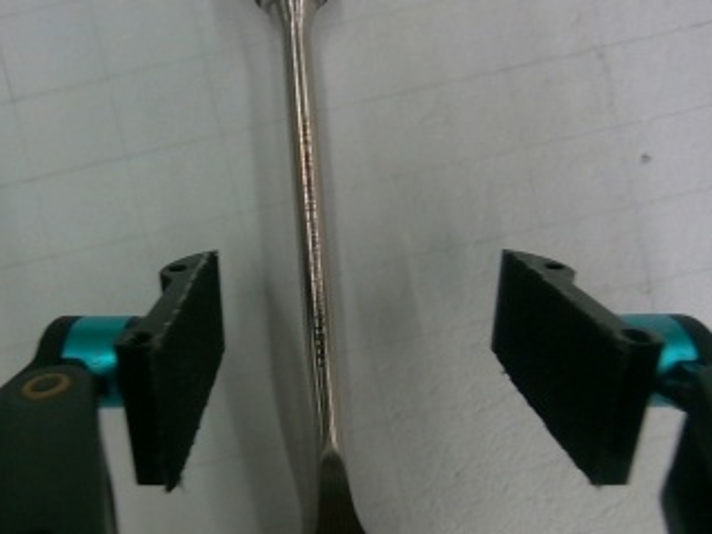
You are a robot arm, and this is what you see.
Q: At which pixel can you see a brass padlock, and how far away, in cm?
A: no brass padlock in this image
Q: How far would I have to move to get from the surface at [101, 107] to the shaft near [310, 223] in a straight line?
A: 5.8 cm
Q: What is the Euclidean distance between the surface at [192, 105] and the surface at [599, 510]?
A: 14.4 cm
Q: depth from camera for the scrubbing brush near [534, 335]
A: no scrubbing brush in view
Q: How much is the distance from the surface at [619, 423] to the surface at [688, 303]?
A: 7.9 cm
